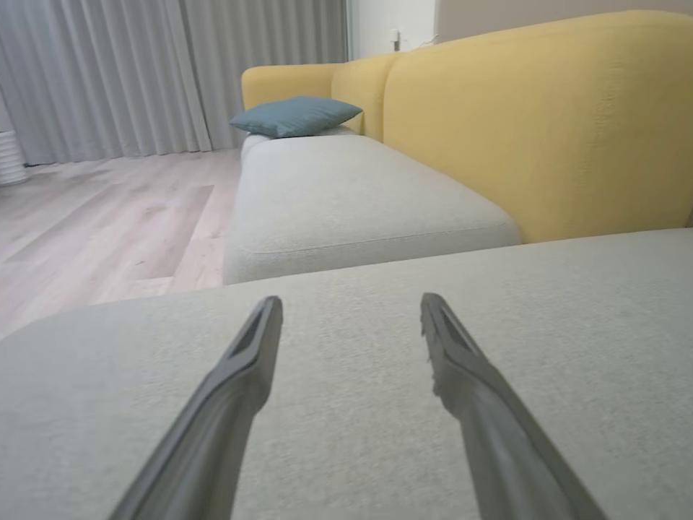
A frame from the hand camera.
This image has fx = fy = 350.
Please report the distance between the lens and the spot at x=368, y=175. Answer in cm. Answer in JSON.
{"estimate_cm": 84.2}
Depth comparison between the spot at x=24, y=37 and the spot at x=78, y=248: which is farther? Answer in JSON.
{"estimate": "spot at x=24, y=37"}
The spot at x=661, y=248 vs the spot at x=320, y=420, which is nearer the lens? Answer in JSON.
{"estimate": "spot at x=320, y=420"}
